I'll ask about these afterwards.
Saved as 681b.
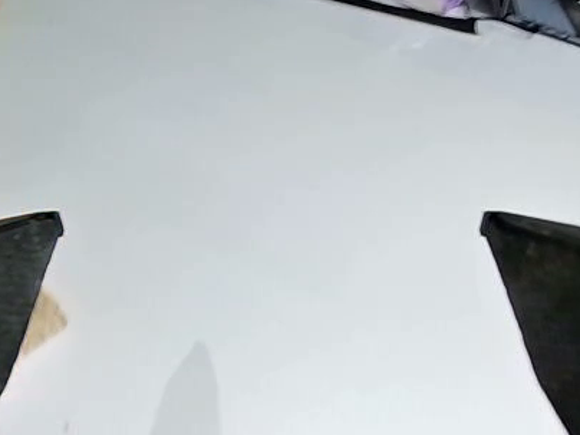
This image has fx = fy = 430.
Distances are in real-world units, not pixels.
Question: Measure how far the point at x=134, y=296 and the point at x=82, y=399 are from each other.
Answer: approximately 1.9 inches

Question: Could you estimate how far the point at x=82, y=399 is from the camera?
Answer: approximately 6.7 inches

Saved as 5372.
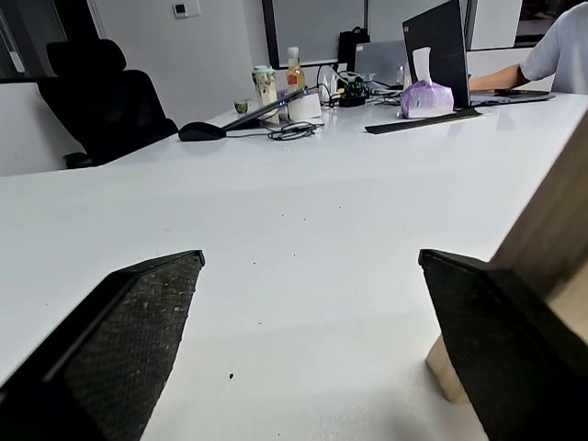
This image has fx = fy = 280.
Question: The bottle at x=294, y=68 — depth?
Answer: approximately 35.2 inches

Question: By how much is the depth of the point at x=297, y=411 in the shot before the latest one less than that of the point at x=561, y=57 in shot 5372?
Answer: 26.5 inches

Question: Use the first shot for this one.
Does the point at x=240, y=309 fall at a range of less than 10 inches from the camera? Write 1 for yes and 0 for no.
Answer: 1

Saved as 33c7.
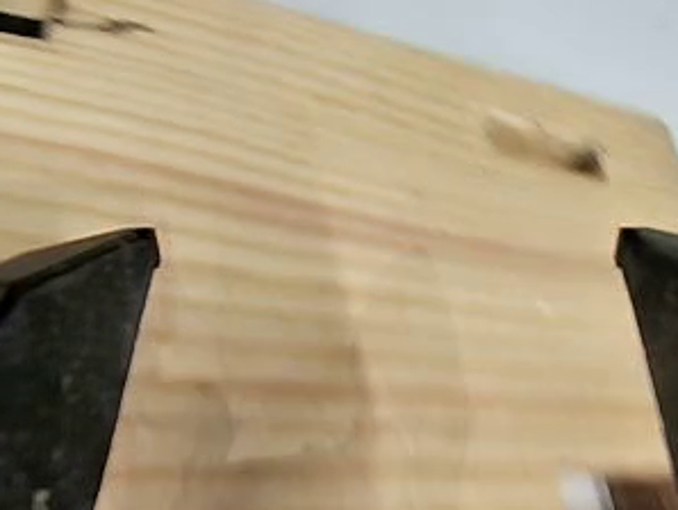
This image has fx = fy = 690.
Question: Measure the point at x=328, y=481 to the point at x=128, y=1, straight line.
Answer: approximately 4.1 inches

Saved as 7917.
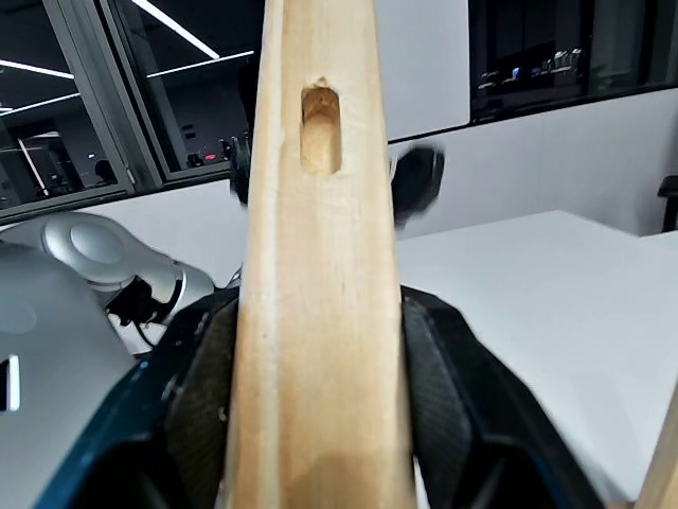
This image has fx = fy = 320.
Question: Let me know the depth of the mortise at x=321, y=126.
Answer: approximately 3.7 inches

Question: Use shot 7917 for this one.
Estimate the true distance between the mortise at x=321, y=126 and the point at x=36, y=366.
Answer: approximately 8.5 inches

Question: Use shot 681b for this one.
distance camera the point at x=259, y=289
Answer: approximately 8.8 inches

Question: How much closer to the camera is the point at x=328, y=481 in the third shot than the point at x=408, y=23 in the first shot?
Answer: 16.7 inches

